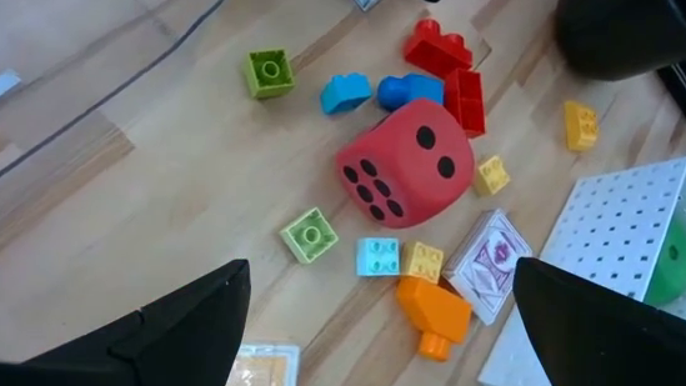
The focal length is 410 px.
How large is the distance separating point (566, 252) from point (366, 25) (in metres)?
0.310

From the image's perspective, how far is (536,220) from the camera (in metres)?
0.457

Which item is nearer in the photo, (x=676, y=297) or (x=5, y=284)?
(x=5, y=284)

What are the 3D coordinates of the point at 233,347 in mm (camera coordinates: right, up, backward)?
(-26, -36, -93)

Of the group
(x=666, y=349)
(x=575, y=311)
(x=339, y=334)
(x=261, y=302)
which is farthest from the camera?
(x=339, y=334)

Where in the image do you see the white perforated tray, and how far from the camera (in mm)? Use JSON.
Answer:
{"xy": [621, 262], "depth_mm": 357}

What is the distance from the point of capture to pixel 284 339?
0.313 metres

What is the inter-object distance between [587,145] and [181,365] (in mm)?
558

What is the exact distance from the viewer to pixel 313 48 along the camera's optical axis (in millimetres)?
368

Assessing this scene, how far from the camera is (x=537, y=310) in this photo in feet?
0.309

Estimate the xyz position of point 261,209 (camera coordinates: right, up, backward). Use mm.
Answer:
(-64, -13, -323)

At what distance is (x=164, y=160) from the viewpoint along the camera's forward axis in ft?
0.978

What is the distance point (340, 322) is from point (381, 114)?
0.195 m

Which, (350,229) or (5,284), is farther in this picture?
(350,229)

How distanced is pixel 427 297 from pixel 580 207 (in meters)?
0.241

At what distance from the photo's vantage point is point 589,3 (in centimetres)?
47.4

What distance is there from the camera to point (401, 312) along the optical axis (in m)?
0.360

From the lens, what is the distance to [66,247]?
0.864 ft
